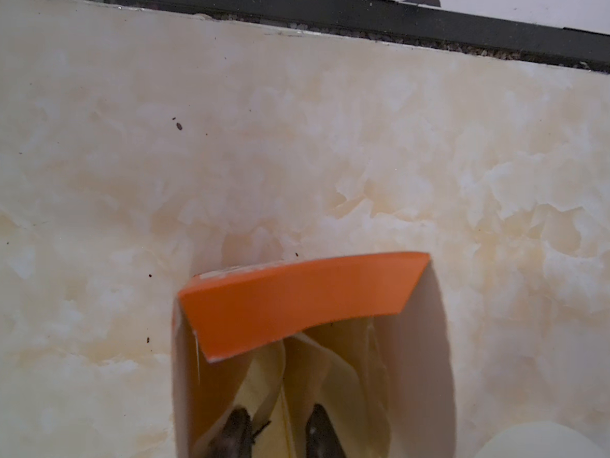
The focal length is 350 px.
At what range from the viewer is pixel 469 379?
20.4 cm

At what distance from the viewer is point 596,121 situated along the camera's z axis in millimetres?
248

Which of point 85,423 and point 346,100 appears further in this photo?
point 346,100

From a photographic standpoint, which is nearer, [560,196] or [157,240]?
[157,240]

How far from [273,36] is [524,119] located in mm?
164

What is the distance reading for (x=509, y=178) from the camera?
0.225 meters

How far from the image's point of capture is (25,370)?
146 millimetres

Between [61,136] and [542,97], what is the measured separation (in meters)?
0.285

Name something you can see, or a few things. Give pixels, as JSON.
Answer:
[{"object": "pale paper coffee filter", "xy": [269, 394]}]

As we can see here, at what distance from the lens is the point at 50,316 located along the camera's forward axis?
15.2 centimetres

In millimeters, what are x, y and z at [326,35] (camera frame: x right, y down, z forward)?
(11, -104, 203)

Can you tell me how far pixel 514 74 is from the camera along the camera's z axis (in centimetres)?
23.5

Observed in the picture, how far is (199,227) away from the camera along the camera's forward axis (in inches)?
6.84

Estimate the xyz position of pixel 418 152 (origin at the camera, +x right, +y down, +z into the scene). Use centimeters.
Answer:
(6.5, -4.2, 21.1)

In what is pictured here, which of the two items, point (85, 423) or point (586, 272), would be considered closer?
point (85, 423)

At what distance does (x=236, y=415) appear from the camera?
8.5 cm

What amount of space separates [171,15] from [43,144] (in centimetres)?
9.1

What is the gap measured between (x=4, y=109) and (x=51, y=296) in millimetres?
88
